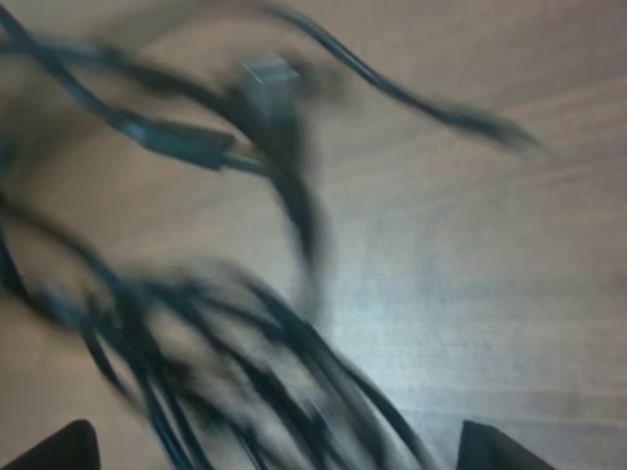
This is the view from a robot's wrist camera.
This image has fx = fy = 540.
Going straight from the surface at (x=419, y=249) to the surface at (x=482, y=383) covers 0.075 meters.
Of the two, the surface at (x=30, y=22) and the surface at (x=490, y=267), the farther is the surface at (x=30, y=22).
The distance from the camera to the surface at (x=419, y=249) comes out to 0.279 meters.
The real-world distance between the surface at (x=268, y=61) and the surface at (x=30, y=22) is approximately 0.373 meters.
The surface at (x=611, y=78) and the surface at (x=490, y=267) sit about 0.101 meters from each other.
